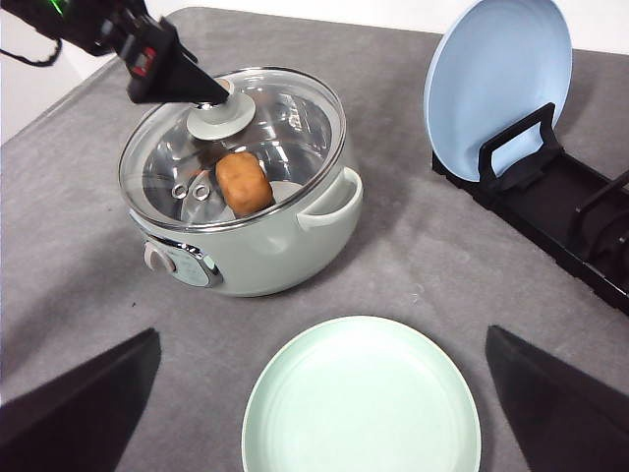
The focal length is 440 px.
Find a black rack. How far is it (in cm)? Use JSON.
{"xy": [575, 211], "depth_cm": 41.1}
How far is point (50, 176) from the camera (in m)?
0.71
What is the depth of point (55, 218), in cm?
64.4
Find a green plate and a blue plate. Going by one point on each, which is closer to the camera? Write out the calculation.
Green plate: pixel (361, 395), depth ~ 40.8 cm
Blue plate: pixel (501, 64), depth ~ 49.1 cm
Depths: 40.8 < 49.1
Answer: green plate
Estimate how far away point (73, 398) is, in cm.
8.4
